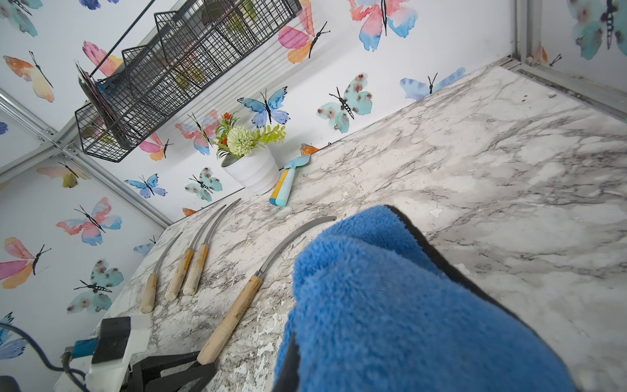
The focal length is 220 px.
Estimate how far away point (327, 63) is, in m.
0.516
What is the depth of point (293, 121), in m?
0.608
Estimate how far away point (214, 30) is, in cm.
46.4
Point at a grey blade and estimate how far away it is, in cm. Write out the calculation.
Pixel: (236, 202)
Opposite edges: (203, 242), (234, 201)
Size in the image = √((234 - 203)² + (242 - 201)²) = 51 px
Real size ≈ 14.0 cm
Distance from the camera = focal length · real size / size in the image = 220 · 14.0 / 51 = 60.4 cm
